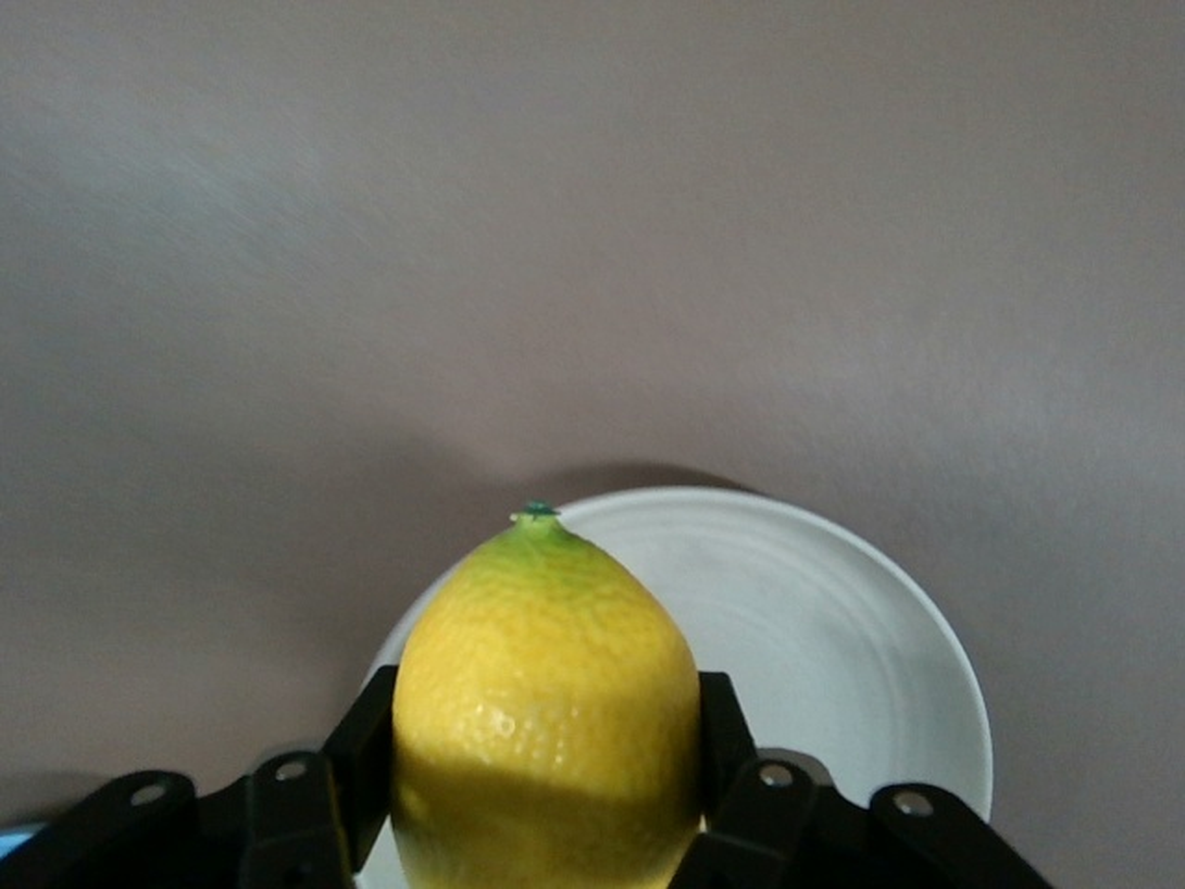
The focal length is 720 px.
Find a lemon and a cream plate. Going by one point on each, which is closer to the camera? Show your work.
Lemon: at (545, 713), depth ≈ 12.1 cm
Cream plate: at (848, 671), depth ≈ 22.7 cm
Comparison: 12.1 < 22.7
Closer: lemon
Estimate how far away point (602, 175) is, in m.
0.210
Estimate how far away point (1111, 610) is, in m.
0.239
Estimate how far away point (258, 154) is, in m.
0.205
